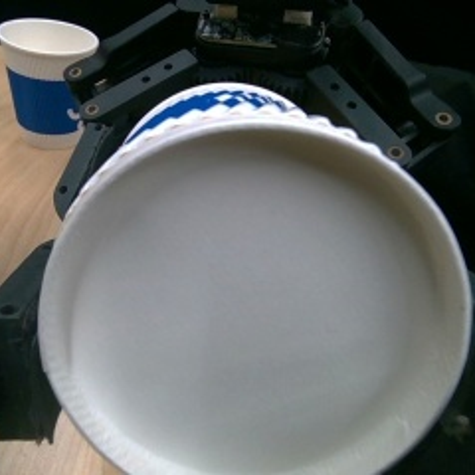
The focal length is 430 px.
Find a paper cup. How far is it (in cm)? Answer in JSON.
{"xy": [256, 309], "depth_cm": 7.1}
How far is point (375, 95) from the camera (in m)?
0.16
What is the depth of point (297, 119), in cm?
6.2
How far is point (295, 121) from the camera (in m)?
0.06
